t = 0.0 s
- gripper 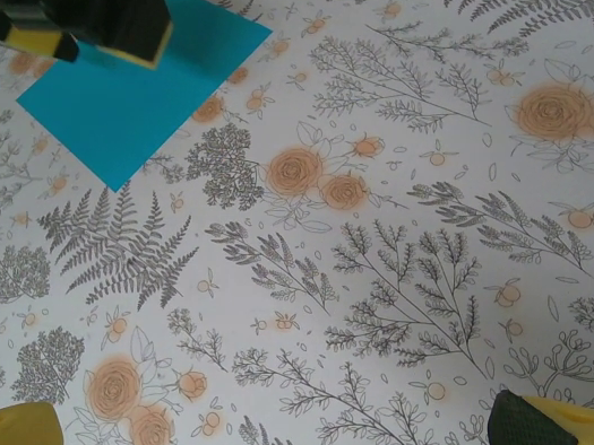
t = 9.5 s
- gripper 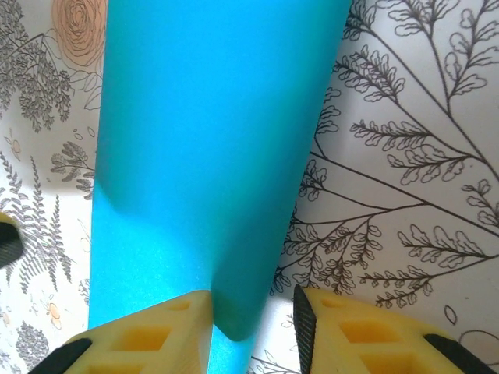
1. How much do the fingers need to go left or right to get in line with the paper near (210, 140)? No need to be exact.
13mm to the left.
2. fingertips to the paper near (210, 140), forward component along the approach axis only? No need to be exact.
Roughly 12mm.
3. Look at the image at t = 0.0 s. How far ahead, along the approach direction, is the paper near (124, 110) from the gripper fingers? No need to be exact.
Roughly 348mm.
